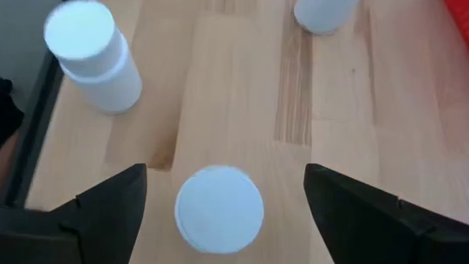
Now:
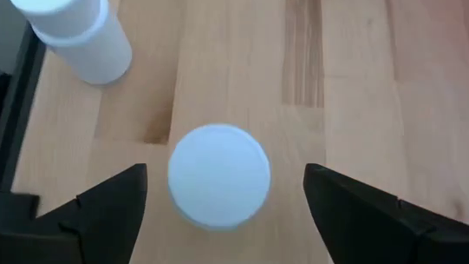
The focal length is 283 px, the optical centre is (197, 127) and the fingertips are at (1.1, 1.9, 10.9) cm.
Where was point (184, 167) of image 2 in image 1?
[191, 199]
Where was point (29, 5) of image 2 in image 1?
[64, 51]
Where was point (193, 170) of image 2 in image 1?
[201, 204]
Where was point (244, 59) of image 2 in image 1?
[242, 97]
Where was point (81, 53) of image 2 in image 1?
[101, 88]
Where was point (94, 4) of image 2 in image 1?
[117, 51]
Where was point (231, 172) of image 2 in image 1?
[232, 207]
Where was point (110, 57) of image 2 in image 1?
[124, 92]
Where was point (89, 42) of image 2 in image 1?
[109, 81]
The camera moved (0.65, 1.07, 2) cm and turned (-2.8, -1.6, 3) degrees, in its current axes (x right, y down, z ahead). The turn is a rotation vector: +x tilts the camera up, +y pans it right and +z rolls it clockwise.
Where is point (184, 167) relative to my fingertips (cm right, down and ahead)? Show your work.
Match in image 1: (191, 199)
Lens distortion: small
With the camera's turn undone = (191, 199) rotated by (2.8, 1.6, -3) degrees = (202, 184)
Disparity in x = 202 - 184 = 18 px
Pixels from centre = 202 - 197 = 5 px
Depth = (focal length * move right - pixels from centre * move ahead) / disparity = (283 * 0.65 - 5 * 2) / 18 = (183.95 - 10) / 18 = 173.95 / 18 = 9.7 cm
Right of the camera = (x - centre x) * depth / focal length = (184 - 197) * 9.7 / 283 = -0.4 cm
Down from the camera = (y - centre y) * depth / focal length = (167 - 127) * 9.7 / 283 = 1.4 cm
From the fingertips = (right, down, depth) - fingertips = (-0.4, 1.4, 9.7) - (1.1, 1.9, 10.9) = (-1.5, -0.5, -1.2) cm
If I closed now, would that point be between the fingertips? yes
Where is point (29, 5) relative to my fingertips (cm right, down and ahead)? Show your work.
Match in image 1: (64, 51)
Lens distortion: small
With the camera's turn undone = (64, 51) rotated by (2.8, 1.6, -3) degrees = (68, 44)
Disparity in x = 68 - 29 = 39 px
Pixels from centre = 68 - 197 = -129 px
Depth = (focal length * move right - pixels from centre * move ahead) / disparity = (283 * 0.65 - (-129) * 2) / 39 = (183.95 - (-258)) / 39 = 441.95 / 39 = 11.3 cm
Right of the camera = (x - centre x) * depth / focal length = (29 - 197) * 11.3 / 283 = -6.7 cm
Down from the camera = (y - centre y) * depth / focal length = (5 - 127) * 11.3 / 283 = -4.9 cm
From the fingertips = (right, down, depth) - fingertips = (-6.7, -4.9, 11.3) - (1.1, 1.9, 10.9) = (-7.8, -6.8, 0.4) cm
If I closed now, would that point be between the fingertips? no
